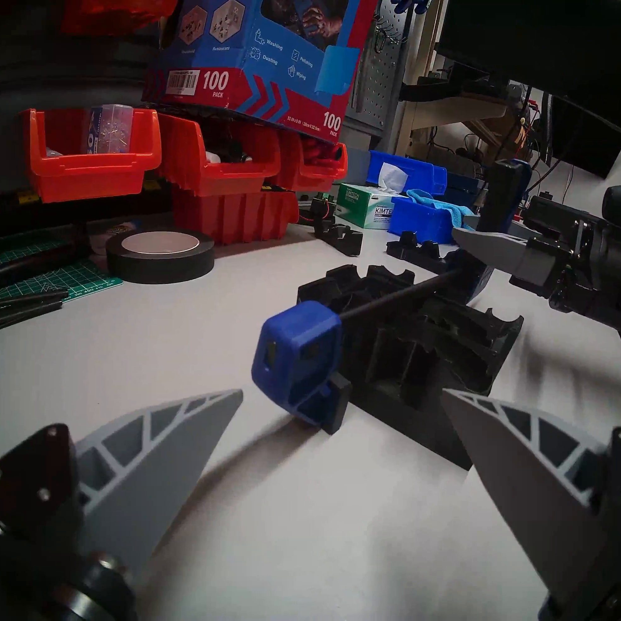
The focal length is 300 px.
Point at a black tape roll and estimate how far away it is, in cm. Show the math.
Location: (162, 255)
Opposite edges: (107, 259), (213, 252)
Span in pixels = sqrt((213 - 107)^2 + (259 - 252)^2) = 106 px
Real span: about 10.3 cm
Distance = focal length * real span / span in pixels = 300 * 10.3 / 106 = 29.2 cm
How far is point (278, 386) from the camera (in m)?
0.126
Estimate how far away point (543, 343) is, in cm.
31.8
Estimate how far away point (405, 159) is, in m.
0.702
